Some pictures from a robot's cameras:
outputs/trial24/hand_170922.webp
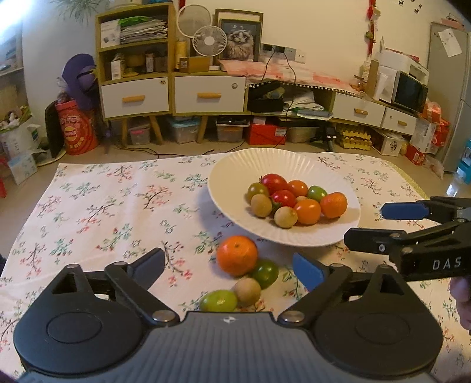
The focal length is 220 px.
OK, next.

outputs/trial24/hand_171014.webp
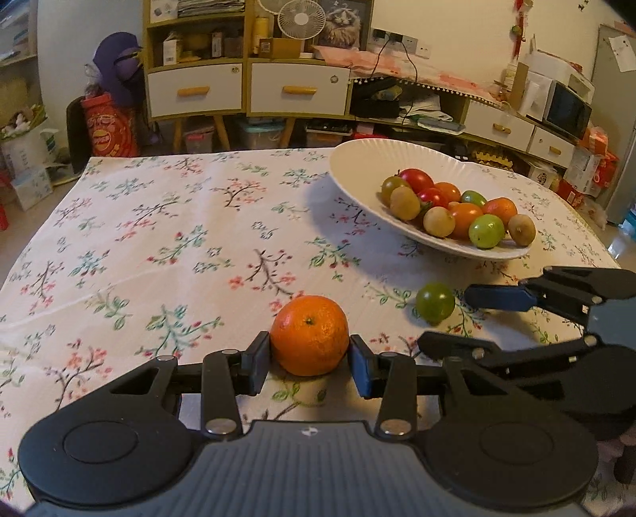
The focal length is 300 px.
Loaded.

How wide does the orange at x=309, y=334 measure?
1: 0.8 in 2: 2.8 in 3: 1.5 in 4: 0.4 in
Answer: 3
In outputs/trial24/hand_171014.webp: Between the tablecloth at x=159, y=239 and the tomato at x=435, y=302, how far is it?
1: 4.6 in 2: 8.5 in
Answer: 2
